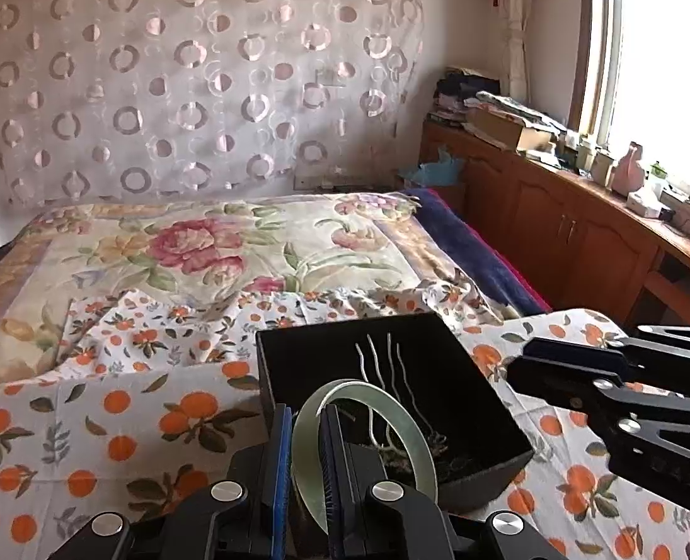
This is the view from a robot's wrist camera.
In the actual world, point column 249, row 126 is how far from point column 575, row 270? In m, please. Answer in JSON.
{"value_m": 1.64}

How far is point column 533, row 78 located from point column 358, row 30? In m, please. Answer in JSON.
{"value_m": 0.98}

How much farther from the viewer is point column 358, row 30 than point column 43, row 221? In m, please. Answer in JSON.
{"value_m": 0.75}

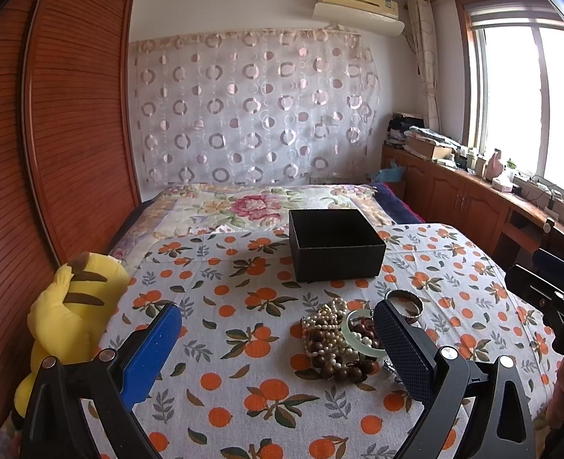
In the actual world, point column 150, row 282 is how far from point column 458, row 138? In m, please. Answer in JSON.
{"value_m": 2.33}

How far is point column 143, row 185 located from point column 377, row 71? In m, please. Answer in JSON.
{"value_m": 2.56}

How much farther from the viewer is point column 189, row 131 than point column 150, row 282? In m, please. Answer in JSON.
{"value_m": 1.59}

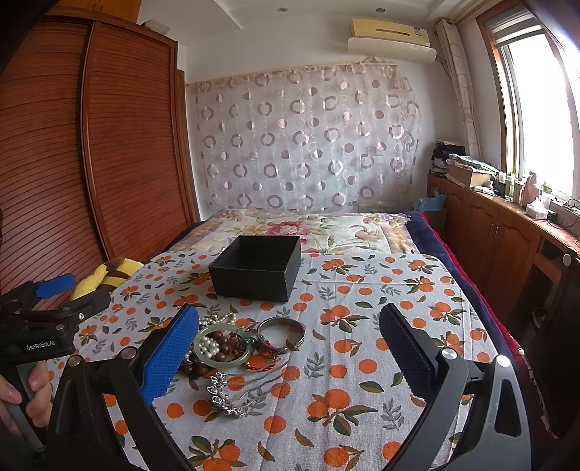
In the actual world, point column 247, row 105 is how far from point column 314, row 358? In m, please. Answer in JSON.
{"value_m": 2.30}

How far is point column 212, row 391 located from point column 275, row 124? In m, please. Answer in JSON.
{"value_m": 2.20}

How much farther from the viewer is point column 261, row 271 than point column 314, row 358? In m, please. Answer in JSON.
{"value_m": 0.08}

